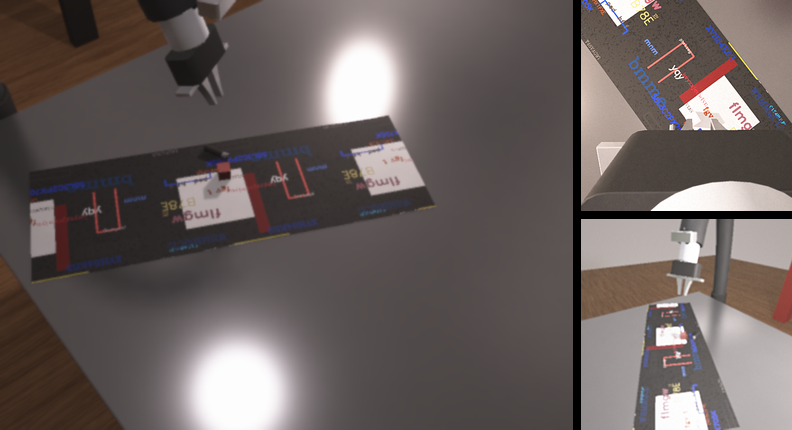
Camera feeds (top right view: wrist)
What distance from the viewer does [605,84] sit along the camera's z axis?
1.023 feet

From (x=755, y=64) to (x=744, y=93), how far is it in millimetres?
58

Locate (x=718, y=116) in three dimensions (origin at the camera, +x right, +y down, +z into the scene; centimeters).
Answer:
(5.7, 1.9, 30.4)

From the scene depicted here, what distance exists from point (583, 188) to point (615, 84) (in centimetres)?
19.0

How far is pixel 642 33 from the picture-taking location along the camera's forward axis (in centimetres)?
31.5

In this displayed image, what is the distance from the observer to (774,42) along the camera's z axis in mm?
311

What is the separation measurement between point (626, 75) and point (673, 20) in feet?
0.44

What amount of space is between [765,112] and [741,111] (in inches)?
1.71

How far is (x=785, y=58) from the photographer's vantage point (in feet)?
1.01

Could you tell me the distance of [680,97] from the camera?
0.31 metres

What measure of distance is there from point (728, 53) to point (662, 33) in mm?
127

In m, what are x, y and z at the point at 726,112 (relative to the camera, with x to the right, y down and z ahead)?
(0.072, 0.013, 0.304)

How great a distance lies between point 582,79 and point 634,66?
0.320ft

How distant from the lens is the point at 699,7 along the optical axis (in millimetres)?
317

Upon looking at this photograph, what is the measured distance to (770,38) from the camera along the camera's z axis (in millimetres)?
311

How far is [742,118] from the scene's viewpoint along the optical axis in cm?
30.3

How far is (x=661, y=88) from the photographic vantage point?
1.012 ft

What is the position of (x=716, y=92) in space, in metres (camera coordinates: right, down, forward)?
(0.055, -0.023, 0.306)
